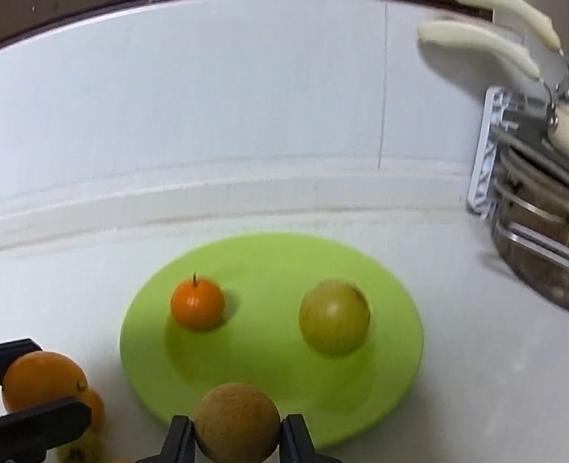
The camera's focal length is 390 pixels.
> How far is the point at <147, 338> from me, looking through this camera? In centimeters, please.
It's about 25.6 cm away.
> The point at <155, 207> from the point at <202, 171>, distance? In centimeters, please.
It comes to 6.6 cm.
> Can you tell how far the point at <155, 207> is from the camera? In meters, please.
0.419 m.
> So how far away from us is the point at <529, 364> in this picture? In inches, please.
The camera is 10.0 in from the point at <529, 364>.
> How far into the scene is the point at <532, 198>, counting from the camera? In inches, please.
About 12.2 in from the camera.
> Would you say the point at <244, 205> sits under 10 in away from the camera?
no
